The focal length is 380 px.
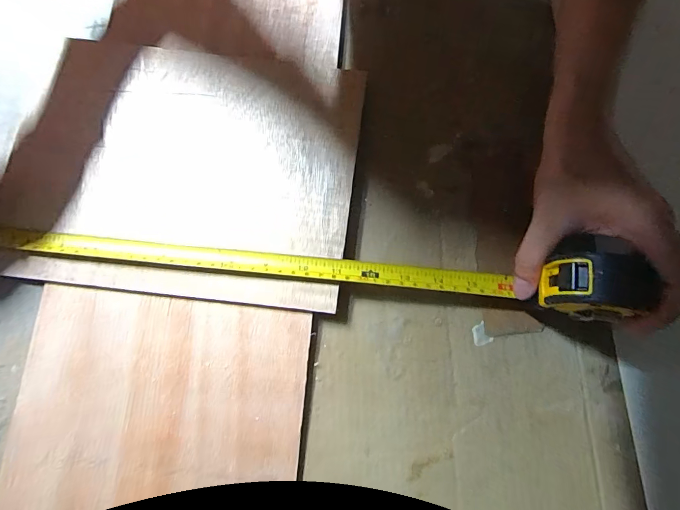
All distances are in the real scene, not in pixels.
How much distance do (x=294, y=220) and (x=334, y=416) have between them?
0.15 metres

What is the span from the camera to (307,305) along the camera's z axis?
0.940 feet

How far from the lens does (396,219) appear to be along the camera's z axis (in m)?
0.31

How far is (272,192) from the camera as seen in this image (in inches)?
12.04

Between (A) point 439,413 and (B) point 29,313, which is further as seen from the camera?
(B) point 29,313

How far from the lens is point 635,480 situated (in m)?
0.25

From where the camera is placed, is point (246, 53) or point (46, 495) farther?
point (246, 53)

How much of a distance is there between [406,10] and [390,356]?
0.32 m

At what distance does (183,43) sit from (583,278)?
0.36m

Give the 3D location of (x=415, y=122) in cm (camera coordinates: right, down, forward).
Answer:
(6.9, -11.8, 33.5)

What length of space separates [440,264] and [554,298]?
3.47 inches

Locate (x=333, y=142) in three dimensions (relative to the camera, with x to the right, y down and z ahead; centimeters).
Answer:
(-0.3, -9.1, 31.0)

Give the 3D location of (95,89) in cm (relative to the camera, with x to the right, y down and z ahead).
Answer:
(-19.6, -13.4, 33.2)

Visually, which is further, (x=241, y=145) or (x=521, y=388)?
(x=241, y=145)

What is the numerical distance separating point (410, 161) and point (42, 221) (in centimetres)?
29.2

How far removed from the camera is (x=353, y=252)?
0.30 m

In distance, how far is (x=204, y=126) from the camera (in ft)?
1.06

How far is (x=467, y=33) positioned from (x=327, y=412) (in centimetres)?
35.7

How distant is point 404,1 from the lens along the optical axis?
1.162ft

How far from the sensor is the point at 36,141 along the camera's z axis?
32.6 cm

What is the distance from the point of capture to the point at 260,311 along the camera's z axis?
0.29 meters
